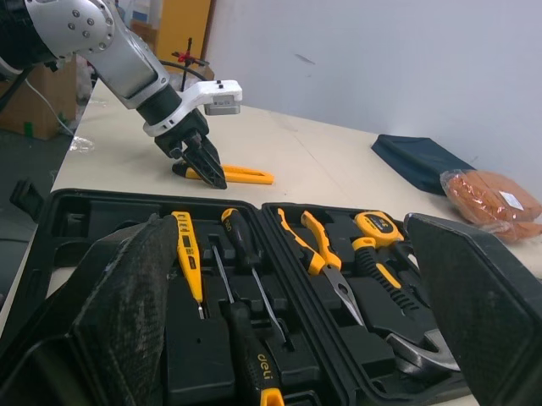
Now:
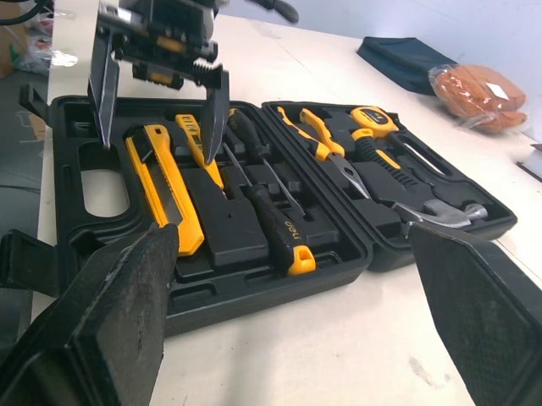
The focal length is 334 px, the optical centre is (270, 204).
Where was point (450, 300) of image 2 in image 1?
on the gripper
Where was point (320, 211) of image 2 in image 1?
[303, 339]
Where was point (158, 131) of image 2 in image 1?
hidden
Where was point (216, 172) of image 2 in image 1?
[198, 282]
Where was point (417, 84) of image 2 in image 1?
[430, 184]
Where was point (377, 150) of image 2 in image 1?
[377, 264]
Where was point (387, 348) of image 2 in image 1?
out of view
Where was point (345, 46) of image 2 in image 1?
[361, 140]
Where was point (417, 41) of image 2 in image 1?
[430, 142]
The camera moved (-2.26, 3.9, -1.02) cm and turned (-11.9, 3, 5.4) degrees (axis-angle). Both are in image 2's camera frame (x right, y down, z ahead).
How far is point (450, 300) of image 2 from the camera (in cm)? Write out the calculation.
Same point in image 1: it moves with the camera, so can't triangulate
Depth ≈ 7.9 cm
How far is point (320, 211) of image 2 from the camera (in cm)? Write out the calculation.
Same point in image 1: (303, 339)
Lens distortion: small
Without the rotation = (303, 339) rotated by (11.9, -3, -5.4) degrees = (293, 261)
Shift in y = 261 - 211 = 50 px
Pixels from centre = 261 - 204 = 57 px
Depth = (focal length * move down - pixels from centre * move ahead) / shift = (334 * 3.9 - 57 * (-1.02)) / 50 = (1302.6 - (-58.14)) / 50 = 1360.74 / 50 = 27.2 cm
